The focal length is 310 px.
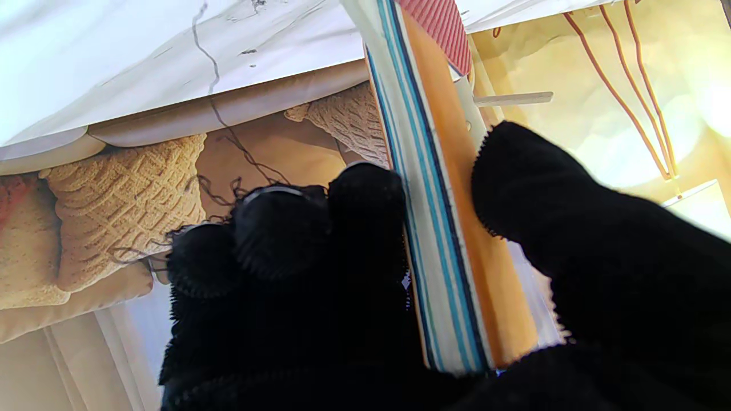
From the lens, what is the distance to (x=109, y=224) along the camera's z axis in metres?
0.47

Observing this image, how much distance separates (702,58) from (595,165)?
0.41 m

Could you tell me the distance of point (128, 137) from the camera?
1.560 ft

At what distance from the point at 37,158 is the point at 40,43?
12.56 inches

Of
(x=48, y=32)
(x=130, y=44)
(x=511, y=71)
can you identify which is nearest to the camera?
(x=48, y=32)

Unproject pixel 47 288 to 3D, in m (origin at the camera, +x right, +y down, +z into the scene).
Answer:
(-0.452, 0.119, 0.439)

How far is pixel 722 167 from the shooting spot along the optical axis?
650 millimetres

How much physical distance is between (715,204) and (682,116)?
0.20m

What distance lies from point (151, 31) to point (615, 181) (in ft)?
2.46

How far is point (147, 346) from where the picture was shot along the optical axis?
458 millimetres

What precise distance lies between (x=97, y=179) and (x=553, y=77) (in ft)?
2.68

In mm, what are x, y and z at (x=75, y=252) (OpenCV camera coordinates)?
(-428, 70, 457)

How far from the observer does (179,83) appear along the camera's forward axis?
1.098 feet

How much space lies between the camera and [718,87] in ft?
2.22

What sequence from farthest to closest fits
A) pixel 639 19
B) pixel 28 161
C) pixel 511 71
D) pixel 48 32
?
pixel 639 19, pixel 511 71, pixel 28 161, pixel 48 32

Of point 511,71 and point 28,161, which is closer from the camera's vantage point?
point 28,161

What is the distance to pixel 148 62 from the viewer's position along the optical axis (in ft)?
0.94

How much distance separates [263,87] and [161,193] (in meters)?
0.23

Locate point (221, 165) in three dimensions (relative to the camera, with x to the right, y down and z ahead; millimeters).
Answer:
(-230, -65, 503)

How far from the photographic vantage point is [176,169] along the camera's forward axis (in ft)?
1.62

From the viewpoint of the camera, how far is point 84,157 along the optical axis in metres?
0.47
